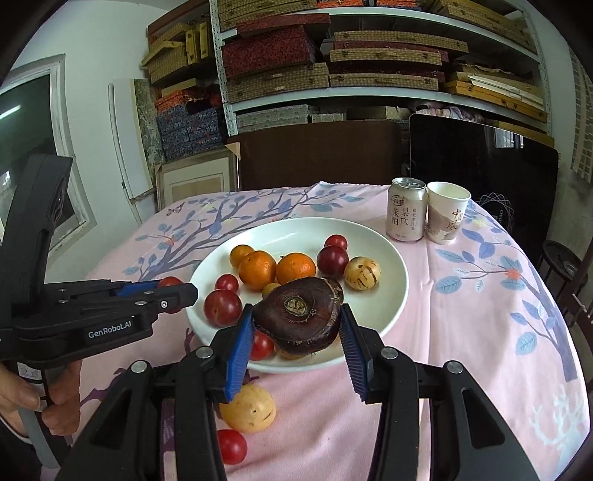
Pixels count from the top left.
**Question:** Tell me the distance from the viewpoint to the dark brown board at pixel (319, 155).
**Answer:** 1.035 m

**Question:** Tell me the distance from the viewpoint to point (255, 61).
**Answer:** 0.773 m

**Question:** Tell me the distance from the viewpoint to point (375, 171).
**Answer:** 1.001 m

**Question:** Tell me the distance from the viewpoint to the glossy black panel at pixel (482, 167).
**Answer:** 0.736 m

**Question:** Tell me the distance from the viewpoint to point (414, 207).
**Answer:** 0.295 m

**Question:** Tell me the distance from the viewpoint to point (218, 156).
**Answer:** 1.108 m

